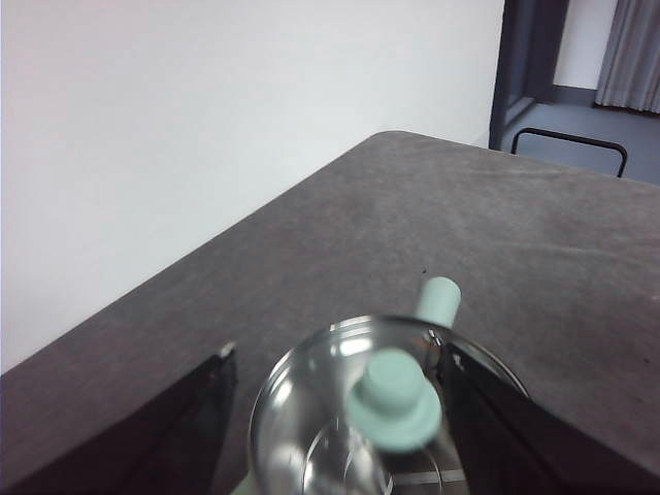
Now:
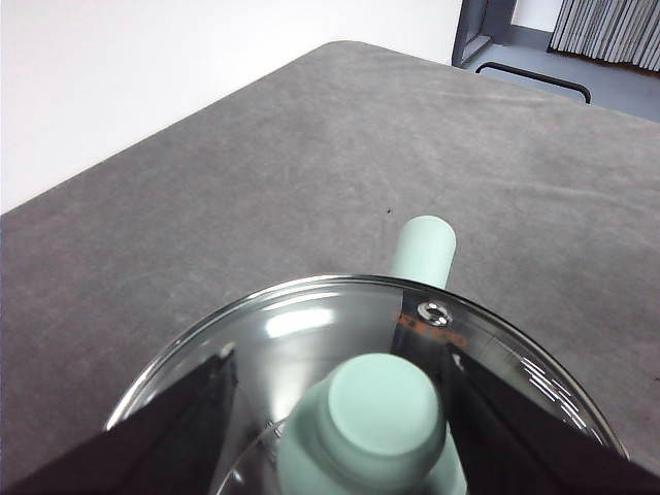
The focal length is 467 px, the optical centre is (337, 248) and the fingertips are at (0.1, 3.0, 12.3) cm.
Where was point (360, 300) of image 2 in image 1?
[392, 332]
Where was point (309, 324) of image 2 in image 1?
[362, 348]
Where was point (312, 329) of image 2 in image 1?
[364, 350]
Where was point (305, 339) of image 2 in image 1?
[359, 356]
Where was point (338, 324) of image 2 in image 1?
[379, 345]
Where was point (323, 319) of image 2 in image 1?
[370, 344]
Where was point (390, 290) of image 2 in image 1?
[408, 325]
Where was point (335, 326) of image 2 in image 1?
[377, 347]
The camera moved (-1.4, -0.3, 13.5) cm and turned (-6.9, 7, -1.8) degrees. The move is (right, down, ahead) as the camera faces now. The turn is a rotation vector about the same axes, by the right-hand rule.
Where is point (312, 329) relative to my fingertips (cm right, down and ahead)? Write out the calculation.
Same point in image 1: (364, 350)
Lens distortion: small
With the camera's turn undone = (364, 350) rotated by (6.9, -7, 1.8) degrees = (305, 292)
Parallax in y = 292 - 329 = -37 px
Pixels from centre = 292 - 248 = 44 px
Depth = (focal length · move down - pixels from centre · move ahead) / parallax = (467 · (-0.3) - 44 · 13.5) / (-37) = (-140.1 - 594) / (-37) = -734.1 / (-37) = 19.8 cm
Right of the camera = (x - centre x) · depth / focal length = (312 - 337) · 19.8 / 467 = -1.1 cm
Down from the camera = (y - centre y) · depth / focal length = (329 - 248) · 19.8 / 467 = 3.4 cm
From the fingertips = (right, down, depth) - fingertips = (-1.1, 3.4, 19.8) - (0.1, 3.0, 12.3) = (-1.2, 0.4, 7.5) cm
Would the fingertips close on that exact spot? no
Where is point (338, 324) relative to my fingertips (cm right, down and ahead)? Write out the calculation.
Same point in image 1: (379, 345)
Lens distortion: small
With the camera's turn undone = (379, 345) rotated by (6.9, -7, 1.8) degrees = (319, 288)
Parallax in y = 288 - 324 = -36 px
Pixels from centre = 288 - 248 = 40 px
Depth = (focal length · move down - pixels from centre · move ahead) / parallax = (467 · (-0.3) - 40 · 13.5) / (-36) = (-140.1 - 540) / (-36) = -680.1 / (-36) = 18.9 cm
Right of the camera = (x - centre x) · depth / focal length = (338 - 337) · 18.9 / 467 = 0.0 cm
Down from the camera = (y - centre y) · depth / focal length = (324 - 248) · 18.9 / 467 = 3.1 cm
From the fingertips = (right, down, depth) - fingertips = (0.0, 3.1, 18.9) - (0.1, 3.0, 12.3) = (-0.1, 0.1, 6.6) cm
Would the fingertips close on that exact spot? no
